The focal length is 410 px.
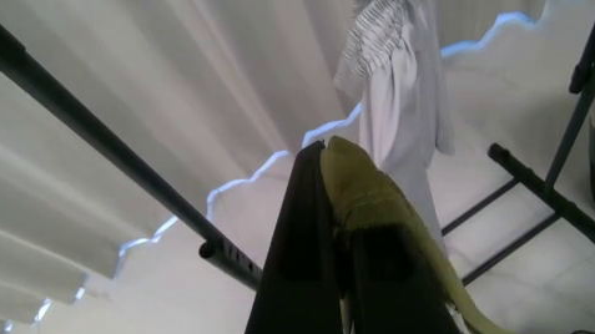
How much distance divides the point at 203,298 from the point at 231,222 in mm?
273

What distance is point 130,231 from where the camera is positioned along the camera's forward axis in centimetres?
144.6

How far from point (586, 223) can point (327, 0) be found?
3.010ft

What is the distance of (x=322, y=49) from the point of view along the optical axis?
1.230 metres

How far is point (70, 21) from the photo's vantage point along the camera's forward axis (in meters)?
0.878

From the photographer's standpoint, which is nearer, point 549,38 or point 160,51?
point 160,51

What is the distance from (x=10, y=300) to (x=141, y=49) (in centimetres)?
102.0

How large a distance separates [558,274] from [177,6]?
117.4 centimetres

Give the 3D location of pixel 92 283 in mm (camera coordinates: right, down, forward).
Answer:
(-754, 432, 1476)

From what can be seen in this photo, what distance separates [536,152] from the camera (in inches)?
48.54

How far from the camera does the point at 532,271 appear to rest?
107.5 centimetres

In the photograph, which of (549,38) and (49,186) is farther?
(549,38)

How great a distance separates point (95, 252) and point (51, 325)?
33.2cm

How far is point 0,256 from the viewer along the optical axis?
119.5 centimetres

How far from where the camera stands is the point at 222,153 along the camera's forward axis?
137.8cm

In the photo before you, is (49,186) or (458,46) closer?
(49,186)

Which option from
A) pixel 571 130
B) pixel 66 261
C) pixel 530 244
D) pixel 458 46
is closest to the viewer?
pixel 571 130

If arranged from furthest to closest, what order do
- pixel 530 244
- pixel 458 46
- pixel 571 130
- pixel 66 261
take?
1. pixel 458 46
2. pixel 66 261
3. pixel 530 244
4. pixel 571 130

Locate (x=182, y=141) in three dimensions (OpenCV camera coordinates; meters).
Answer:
(-0.361, -0.080, 1.271)

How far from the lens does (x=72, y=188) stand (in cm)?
118.3

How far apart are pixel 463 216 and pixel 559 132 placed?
409 millimetres

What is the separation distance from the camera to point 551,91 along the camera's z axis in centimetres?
133.0

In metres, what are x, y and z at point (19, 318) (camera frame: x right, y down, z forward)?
(-0.994, 0.542, 1.419)
